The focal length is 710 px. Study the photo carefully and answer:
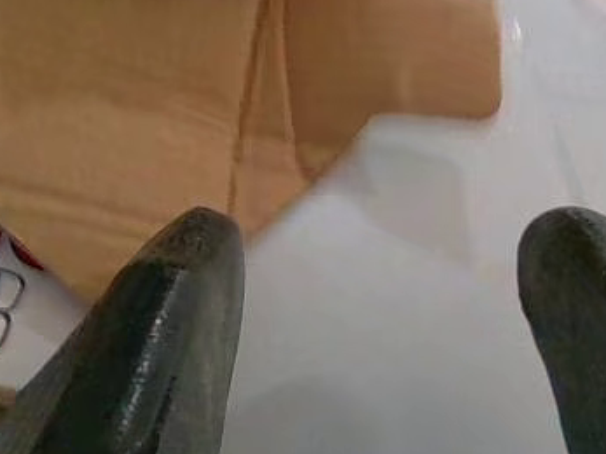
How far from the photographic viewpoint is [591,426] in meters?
0.080

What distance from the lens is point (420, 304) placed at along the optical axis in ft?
0.405

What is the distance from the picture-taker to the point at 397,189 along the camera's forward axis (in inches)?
5.61

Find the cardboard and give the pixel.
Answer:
(201,109)

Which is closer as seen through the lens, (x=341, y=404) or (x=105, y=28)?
(x=341, y=404)

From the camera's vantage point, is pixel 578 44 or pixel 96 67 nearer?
pixel 96 67

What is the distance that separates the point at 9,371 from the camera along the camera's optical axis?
9.9 cm

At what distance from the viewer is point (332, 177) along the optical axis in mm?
142

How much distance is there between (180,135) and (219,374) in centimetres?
6.2

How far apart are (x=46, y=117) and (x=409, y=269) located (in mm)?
72

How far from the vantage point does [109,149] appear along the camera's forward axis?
12.8cm

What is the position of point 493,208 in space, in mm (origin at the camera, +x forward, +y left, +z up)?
(144, -39, 4)

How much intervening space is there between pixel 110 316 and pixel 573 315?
5.3 centimetres

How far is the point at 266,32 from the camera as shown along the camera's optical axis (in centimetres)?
15.5

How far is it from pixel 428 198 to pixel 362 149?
1.8 centimetres

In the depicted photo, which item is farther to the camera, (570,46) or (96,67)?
(570,46)

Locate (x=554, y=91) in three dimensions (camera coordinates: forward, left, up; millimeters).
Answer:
(171, -62, 33)

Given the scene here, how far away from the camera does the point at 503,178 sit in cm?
15.0
